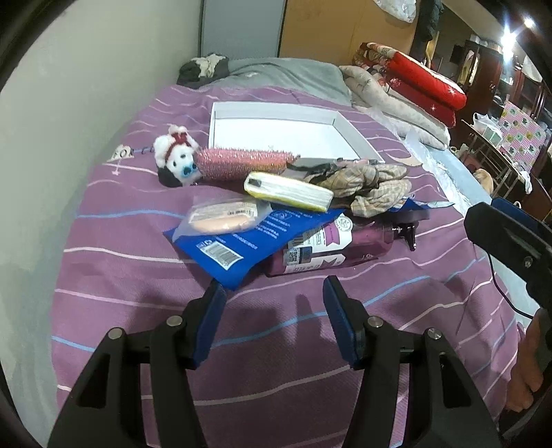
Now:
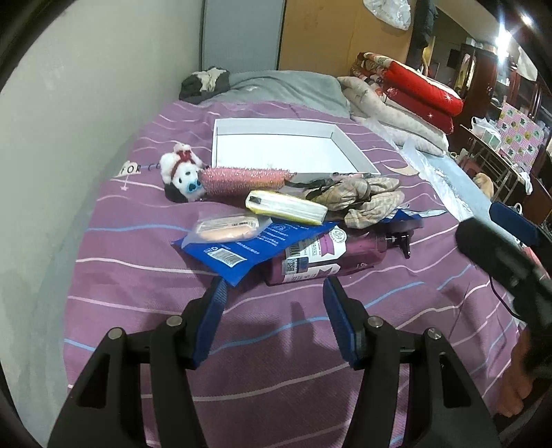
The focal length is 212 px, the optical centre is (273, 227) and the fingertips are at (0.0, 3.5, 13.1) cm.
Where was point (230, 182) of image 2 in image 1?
[228, 165]
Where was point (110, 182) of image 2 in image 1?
[102, 167]
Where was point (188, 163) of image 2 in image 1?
[184, 146]
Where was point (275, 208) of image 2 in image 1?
[276, 192]
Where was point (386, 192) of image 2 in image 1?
[394, 180]
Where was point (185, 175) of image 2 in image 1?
[180, 158]
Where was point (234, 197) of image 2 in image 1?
[232, 181]
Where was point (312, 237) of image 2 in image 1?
[316, 227]
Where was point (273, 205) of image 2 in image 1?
[274, 189]
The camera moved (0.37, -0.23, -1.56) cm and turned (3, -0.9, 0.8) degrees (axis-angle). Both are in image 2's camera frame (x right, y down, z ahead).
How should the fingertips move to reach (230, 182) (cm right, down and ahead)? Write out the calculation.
In image 1: (228, 165)
Lens distortion: small
With the camera's turn undone = (228, 165) rotated by (-3, 0.9, -0.8) degrees = (231, 178)
Shift in y = 178 - 182 = -4 px, too small to triangulate
Depth by eye: about 20.6 cm
Right of the camera = (x - centre x) * depth / focal length = (230 - 273) * 20.6 / 212 = -4.2 cm
Down from the camera = (y - centre y) * depth / focal length = (182 - 227) * 20.6 / 212 = -4.4 cm
From the fingertips = (right, down, depth) - fingertips = (-4.2, -4.4, 20.6) - (0.0, 3.5, 13.1) = (-4.2, -7.9, 7.5) cm
Would closing now pinch that exact spot? no
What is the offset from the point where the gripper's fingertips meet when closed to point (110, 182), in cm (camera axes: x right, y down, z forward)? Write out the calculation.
In image 1: (102, 167)
Lens distortion: too large to triangulate
Depth by eye: about 21.6 cm
Right of the camera: about -21.6 cm
Down from the camera: about -5.9 cm
From the fingertips = (right, down, depth) - fingertips = (-21.6, -5.9, 21.6) - (0.0, 3.5, 13.1) = (-21.6, -9.4, 8.5) cm
Would closing now pinch that exact spot? no
